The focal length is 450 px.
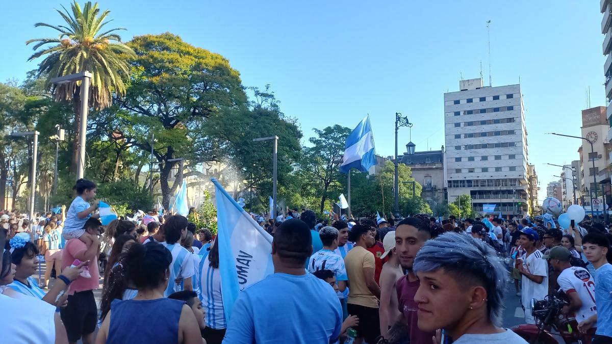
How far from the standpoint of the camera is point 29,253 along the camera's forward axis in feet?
12.5

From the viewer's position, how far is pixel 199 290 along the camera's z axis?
16.0 ft

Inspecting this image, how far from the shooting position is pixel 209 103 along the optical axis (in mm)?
37844

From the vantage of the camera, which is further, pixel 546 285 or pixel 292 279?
pixel 546 285

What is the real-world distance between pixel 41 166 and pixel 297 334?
4899cm

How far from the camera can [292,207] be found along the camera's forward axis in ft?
121

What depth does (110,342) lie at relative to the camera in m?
2.80

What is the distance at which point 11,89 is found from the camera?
134 feet

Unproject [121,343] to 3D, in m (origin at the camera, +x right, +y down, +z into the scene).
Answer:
(-1.13, 1.05, 2.77)

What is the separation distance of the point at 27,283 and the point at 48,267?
908cm

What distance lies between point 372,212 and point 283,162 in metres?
18.7

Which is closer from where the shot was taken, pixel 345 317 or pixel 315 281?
pixel 315 281

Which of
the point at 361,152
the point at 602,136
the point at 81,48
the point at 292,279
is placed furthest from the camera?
the point at 602,136

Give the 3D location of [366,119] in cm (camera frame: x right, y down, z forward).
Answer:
(276, -240, 2069)

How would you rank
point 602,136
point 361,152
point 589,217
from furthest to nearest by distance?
point 602,136 → point 589,217 → point 361,152

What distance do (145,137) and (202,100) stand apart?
5.51m

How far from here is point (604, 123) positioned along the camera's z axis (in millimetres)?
72312

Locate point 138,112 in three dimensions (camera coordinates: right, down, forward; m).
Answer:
(-14.07, -5.01, 38.03)

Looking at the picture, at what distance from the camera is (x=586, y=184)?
223ft

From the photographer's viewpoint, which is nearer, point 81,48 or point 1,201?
point 81,48

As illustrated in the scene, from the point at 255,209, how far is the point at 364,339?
2900 cm

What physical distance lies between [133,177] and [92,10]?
22172mm

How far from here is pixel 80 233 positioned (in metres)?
6.06
